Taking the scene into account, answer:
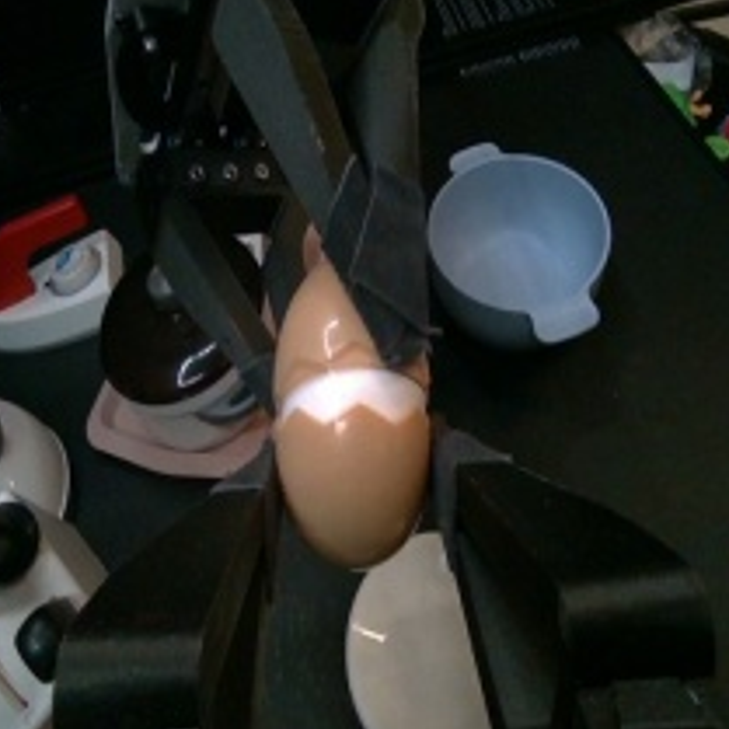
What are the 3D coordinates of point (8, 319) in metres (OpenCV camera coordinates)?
(-0.297, -0.028, 0.442)

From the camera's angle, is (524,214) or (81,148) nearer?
(524,214)

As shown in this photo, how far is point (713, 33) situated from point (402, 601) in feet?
3.14

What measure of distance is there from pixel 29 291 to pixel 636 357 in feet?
1.57

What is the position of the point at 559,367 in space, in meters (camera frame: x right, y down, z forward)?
(0.136, 0.002, 0.385)

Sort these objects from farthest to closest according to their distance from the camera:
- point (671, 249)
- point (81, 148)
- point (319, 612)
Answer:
point (81, 148) > point (671, 249) > point (319, 612)

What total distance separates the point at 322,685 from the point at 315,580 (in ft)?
0.15

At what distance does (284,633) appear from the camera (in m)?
0.32

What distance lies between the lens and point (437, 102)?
557mm

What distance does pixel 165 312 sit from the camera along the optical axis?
0.35 metres

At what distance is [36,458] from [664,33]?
1.00 m

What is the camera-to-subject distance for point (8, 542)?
19.4 centimetres

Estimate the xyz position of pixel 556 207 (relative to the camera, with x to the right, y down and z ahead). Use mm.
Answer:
(144, -89, 417)

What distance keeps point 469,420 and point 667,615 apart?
0.30m

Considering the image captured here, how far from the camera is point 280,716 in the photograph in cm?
29.4

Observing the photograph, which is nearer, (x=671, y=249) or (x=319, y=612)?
(x=319, y=612)

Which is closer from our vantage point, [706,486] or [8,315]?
[706,486]

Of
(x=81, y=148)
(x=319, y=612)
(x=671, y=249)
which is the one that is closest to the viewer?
(x=319, y=612)

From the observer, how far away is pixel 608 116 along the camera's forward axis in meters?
0.51

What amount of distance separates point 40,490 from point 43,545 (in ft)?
0.49

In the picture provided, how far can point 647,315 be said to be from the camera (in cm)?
39.9

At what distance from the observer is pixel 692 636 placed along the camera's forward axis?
73 millimetres

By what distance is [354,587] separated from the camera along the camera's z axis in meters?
0.33
